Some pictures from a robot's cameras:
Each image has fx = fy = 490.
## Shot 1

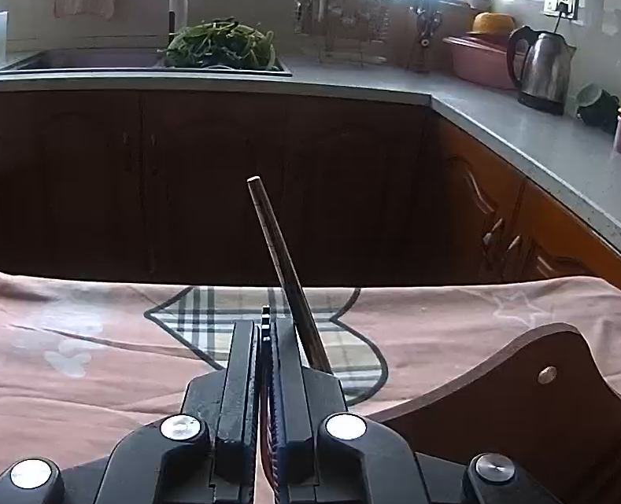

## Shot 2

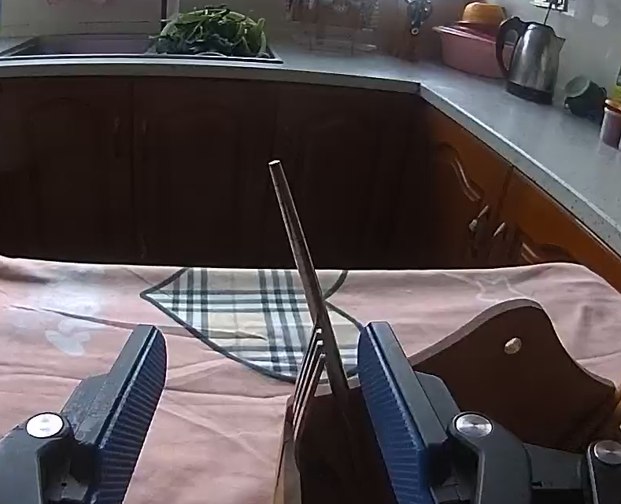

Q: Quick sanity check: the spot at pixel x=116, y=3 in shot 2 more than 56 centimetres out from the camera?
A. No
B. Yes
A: B.
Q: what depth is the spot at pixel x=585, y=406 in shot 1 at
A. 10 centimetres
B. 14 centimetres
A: B.
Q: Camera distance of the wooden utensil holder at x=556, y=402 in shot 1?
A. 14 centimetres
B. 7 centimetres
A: A.
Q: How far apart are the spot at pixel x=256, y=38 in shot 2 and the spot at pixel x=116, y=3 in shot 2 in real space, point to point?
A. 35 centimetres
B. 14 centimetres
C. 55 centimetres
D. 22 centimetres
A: C.
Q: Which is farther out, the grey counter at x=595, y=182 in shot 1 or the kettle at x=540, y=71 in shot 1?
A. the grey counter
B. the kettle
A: B.
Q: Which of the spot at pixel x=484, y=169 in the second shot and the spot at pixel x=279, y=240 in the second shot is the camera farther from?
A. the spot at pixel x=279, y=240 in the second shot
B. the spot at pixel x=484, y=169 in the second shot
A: A.
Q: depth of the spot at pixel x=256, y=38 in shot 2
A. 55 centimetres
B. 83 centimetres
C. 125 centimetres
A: C.
